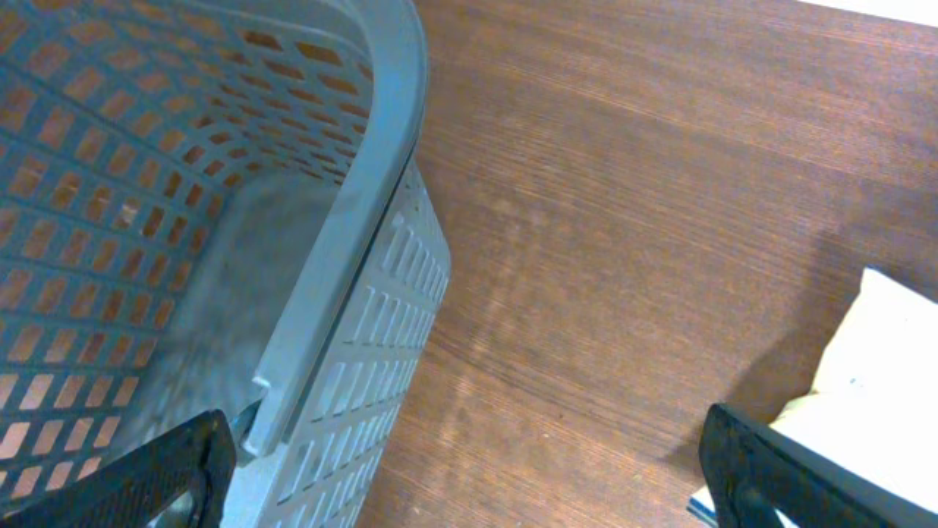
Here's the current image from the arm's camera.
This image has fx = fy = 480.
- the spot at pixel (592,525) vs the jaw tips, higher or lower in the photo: lower
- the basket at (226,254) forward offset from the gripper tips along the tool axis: 0.33 m
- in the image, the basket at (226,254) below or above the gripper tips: above
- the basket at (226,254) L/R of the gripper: left
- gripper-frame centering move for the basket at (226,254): 0.23 m to the left and 0.11 m down
